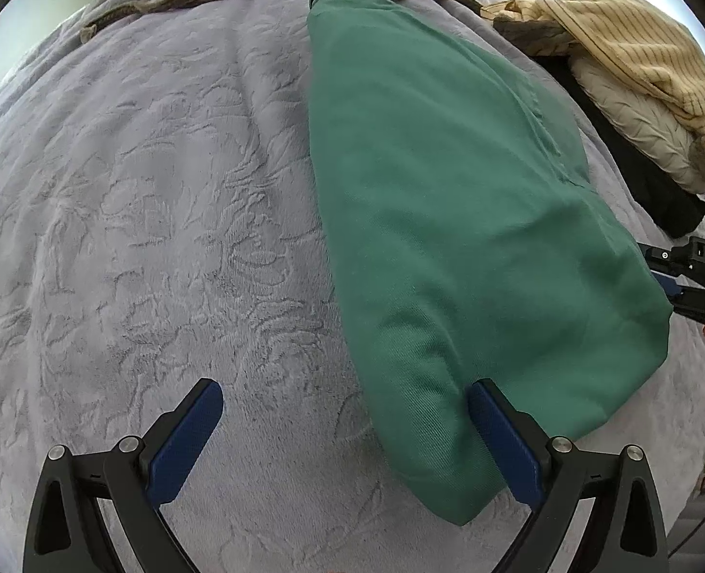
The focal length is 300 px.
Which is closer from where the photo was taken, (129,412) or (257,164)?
(129,412)

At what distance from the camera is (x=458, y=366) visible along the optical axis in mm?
103

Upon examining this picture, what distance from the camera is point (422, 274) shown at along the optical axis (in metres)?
0.10

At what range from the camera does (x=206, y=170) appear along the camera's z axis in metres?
0.15

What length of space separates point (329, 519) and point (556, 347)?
0.446 ft

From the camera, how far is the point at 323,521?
0.342 feet

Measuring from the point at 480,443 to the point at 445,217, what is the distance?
8.9 cm

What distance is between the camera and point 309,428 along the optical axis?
0.378 ft

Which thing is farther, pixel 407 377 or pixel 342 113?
pixel 342 113

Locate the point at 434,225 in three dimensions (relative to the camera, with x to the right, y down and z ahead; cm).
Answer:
(3.1, -2.3, 10.9)

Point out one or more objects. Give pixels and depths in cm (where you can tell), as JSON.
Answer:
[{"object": "green garment", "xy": [448, 216], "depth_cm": 11.0}, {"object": "cream garment", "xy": [641, 129]}, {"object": "lilac bedspread", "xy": [148, 236], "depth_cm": 13.0}]

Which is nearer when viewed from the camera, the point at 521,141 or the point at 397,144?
the point at 397,144

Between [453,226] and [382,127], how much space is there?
0.177 ft

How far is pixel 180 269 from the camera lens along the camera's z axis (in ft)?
0.42

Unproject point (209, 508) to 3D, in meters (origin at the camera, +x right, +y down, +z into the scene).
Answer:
(-0.061, 0.096, 0.092)

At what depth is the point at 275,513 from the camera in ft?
0.32

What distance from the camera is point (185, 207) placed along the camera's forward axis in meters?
0.14

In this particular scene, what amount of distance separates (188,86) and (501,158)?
22.9cm
